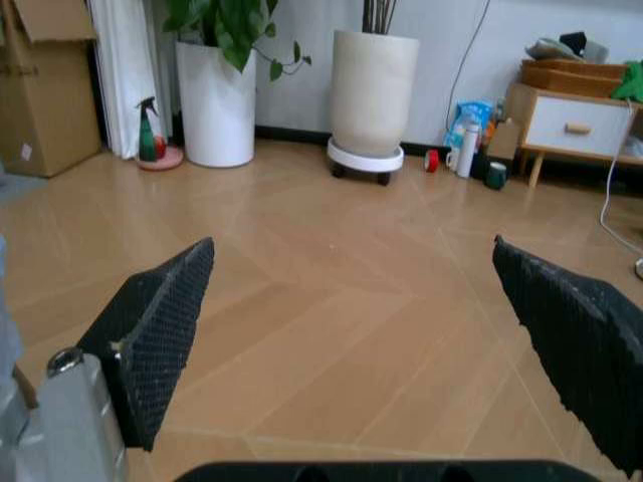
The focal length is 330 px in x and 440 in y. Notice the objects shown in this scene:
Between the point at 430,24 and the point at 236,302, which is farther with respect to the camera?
the point at 430,24

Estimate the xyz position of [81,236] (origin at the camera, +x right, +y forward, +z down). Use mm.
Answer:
(-776, 1053, -14)

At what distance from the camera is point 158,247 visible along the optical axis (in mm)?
1050

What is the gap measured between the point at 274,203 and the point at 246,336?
66.1cm

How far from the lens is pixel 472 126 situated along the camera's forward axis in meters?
1.807

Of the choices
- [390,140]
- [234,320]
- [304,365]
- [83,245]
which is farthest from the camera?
[390,140]

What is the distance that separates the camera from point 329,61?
199.8 centimetres

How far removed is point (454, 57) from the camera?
1.949 m

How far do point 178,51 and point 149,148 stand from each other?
14.42 inches

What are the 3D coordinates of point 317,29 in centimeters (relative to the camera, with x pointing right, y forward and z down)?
(-0.7, 193.9, -95.2)

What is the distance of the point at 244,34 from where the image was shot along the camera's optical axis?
4.550 feet

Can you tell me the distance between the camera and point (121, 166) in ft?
5.071

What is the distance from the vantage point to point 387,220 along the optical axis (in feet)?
4.484

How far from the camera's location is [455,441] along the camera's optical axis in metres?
0.643

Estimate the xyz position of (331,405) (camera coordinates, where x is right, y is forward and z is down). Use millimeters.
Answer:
(25, 681, 256)

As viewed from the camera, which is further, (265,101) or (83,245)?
(265,101)

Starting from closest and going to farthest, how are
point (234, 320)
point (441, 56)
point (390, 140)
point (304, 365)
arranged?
point (304, 365), point (234, 320), point (390, 140), point (441, 56)

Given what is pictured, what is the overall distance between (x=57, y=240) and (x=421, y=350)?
1.125 meters

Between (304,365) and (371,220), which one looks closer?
(304,365)

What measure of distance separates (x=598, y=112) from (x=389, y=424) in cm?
183.6

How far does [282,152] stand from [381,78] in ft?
2.320

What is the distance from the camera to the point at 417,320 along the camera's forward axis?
90.7 centimetres

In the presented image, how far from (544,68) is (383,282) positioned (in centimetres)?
143.9
